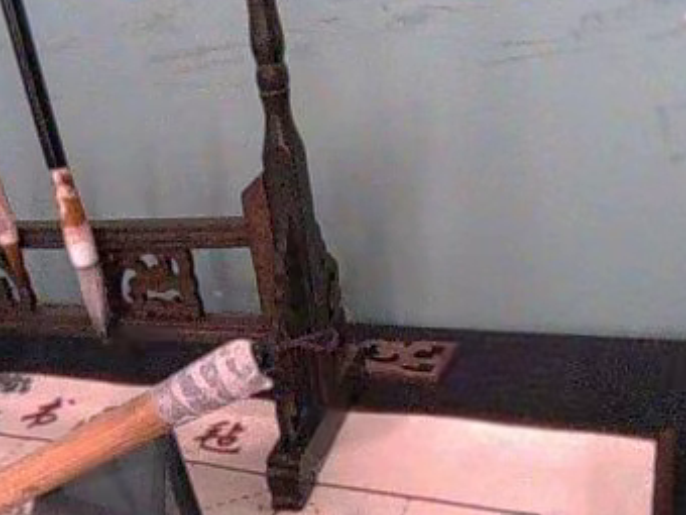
Q: Checking: how far is the brush at 67,459 from my camera right now?
A: 22.6 cm
Q: Estimate the camera's range to pixel 154,318.
A: 35.9 cm
Q: How far does pixel 432,392 lie from the point of view of this shot?
A: 38.0 cm
Q: distance pixel 537,204 and the brush at 67,459
A: 26.2 cm
Q: Can you tell how far pixel 412,57 is from the camera?
A: 39.1 cm
Q: Which one is closer to the lens, pixel 158,374 or pixel 394,433, in this image?
A: Pixel 394,433
Q: depth from camera for pixel 537,204
A: 40.0 cm
